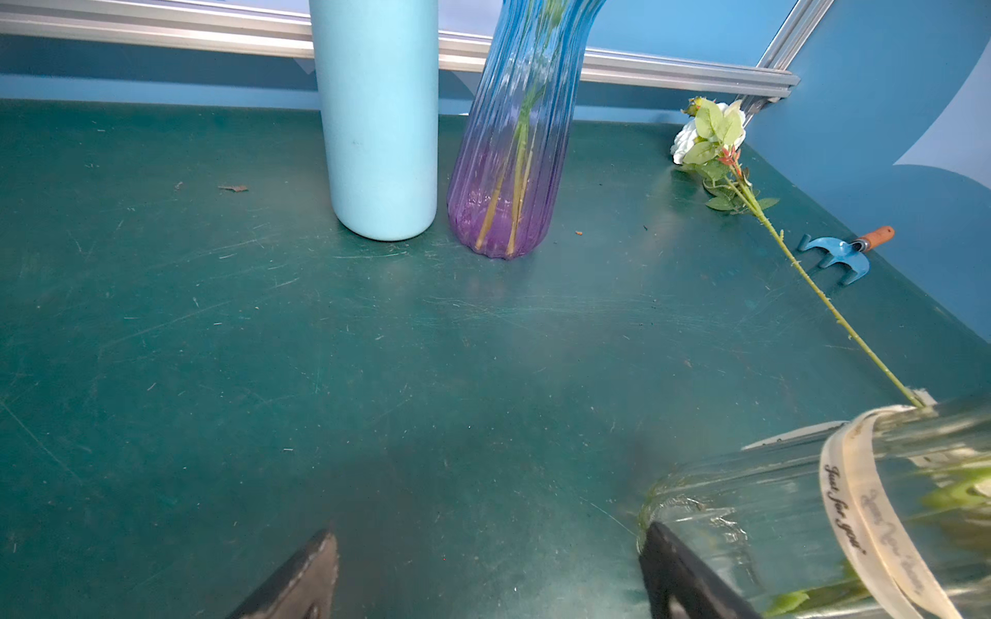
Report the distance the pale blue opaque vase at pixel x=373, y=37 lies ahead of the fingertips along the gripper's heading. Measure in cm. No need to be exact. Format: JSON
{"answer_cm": 20}

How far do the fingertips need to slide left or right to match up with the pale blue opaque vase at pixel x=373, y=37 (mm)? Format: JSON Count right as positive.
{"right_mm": -69}

